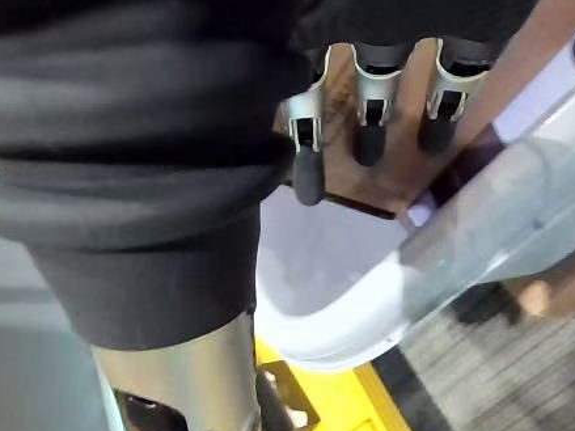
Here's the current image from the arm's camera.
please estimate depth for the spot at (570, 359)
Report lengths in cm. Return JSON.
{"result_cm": 49.7}

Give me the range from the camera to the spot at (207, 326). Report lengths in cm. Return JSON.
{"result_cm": 7.0}

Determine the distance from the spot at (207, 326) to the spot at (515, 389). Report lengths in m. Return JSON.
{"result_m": 0.616}

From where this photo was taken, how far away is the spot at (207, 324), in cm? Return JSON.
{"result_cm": 7.0}

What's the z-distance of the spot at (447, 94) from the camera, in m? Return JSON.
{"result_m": 0.133}

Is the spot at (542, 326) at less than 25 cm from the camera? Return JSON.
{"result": false}

